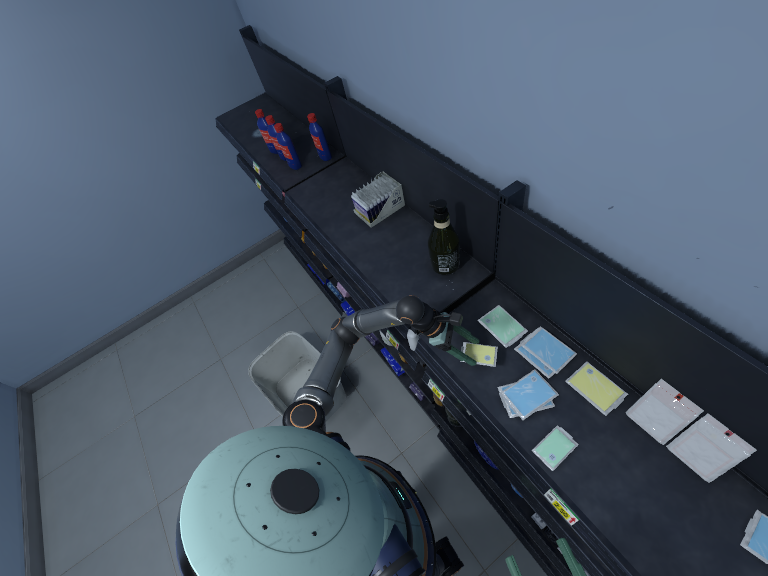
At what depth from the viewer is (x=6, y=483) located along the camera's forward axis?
6.904 feet

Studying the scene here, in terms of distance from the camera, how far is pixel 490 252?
1.150 meters

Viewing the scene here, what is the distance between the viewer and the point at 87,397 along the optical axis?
2560 mm

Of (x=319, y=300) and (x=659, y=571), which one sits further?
(x=319, y=300)

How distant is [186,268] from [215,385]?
35.53 inches

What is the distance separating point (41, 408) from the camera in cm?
257.5

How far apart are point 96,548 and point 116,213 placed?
182.1cm

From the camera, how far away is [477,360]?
1.009m

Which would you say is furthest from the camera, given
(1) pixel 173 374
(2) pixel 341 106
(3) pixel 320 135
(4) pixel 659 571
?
(1) pixel 173 374

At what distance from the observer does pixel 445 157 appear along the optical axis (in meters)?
1.215

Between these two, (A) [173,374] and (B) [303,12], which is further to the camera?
(A) [173,374]

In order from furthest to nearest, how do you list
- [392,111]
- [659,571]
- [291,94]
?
1. [291,94]
2. [392,111]
3. [659,571]

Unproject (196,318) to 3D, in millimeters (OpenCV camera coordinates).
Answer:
(-1357, 221, 2788)

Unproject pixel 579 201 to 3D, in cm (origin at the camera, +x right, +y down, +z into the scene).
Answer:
(44.0, -19.5, 86.7)

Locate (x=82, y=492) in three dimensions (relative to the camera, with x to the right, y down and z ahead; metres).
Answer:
(-1.714, 1.163, 2.190)

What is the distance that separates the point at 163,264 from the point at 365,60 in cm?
209.0

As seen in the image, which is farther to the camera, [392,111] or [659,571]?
[392,111]

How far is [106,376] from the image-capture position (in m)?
2.632

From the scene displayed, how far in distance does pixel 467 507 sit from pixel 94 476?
6.935 ft

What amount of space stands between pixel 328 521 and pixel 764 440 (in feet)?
2.648

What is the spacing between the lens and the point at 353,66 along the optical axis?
53.87 inches

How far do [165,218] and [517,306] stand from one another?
2292mm

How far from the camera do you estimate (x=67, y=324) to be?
2521mm
